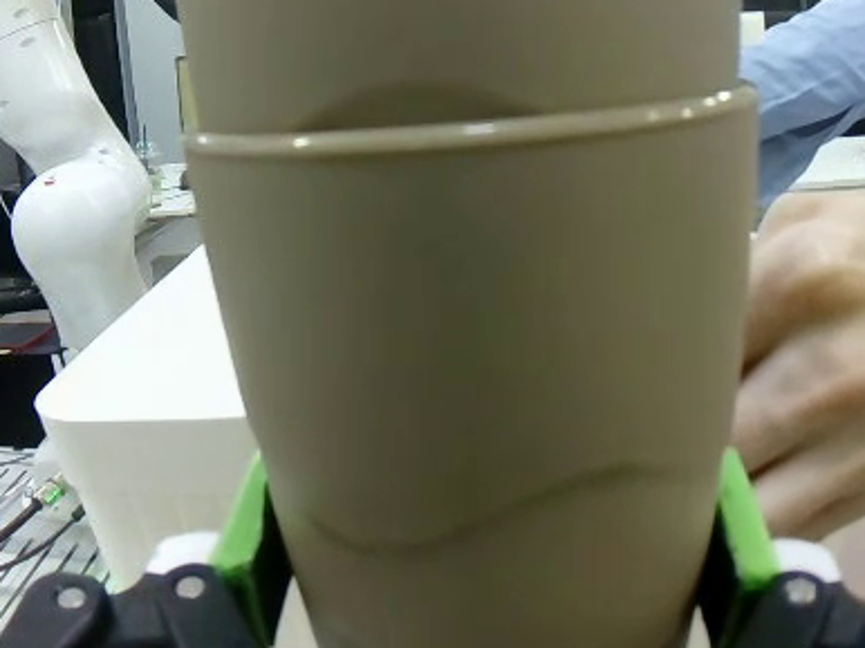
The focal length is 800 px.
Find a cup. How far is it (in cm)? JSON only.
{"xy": [480, 315], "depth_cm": 8.2}
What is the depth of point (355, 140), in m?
0.079
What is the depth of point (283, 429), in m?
0.098
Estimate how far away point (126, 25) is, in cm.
545.4
